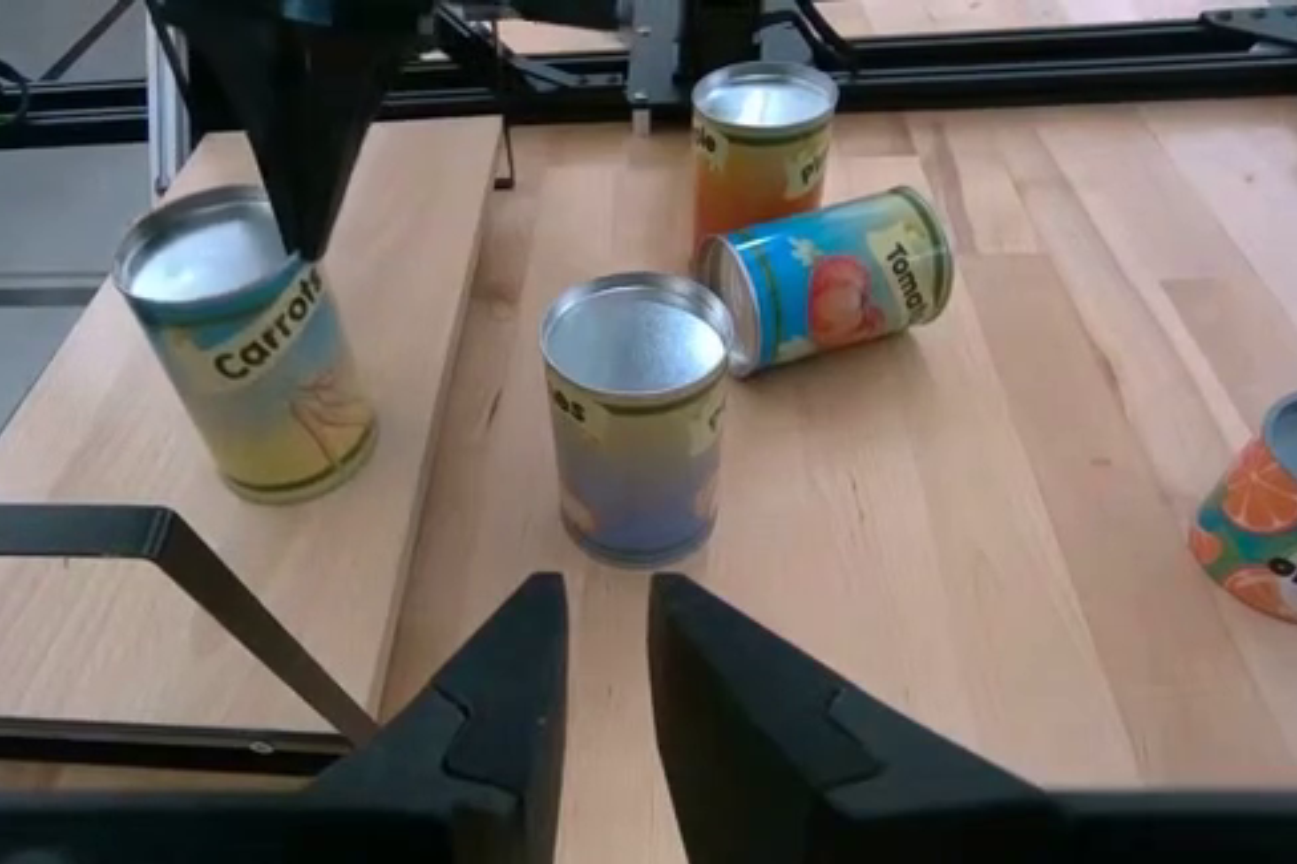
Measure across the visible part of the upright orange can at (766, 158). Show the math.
True span ~ 6.0 cm
Endpoints: (695, 158), (825, 158)
Apparent span = 825 - 695 = 130 px
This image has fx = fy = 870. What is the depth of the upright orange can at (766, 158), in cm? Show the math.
Distance from the camera = focal length * true span / apparent span = 870 * 6.0 / 130 = 40.2 cm
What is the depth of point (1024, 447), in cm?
37.7
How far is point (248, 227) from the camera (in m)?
0.30
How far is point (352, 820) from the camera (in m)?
0.03
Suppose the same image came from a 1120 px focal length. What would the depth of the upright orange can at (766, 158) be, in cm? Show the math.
Distance from the camera = focal length * true span / apparent span = 1120 * 6.0 / 130 = 51.7 cm
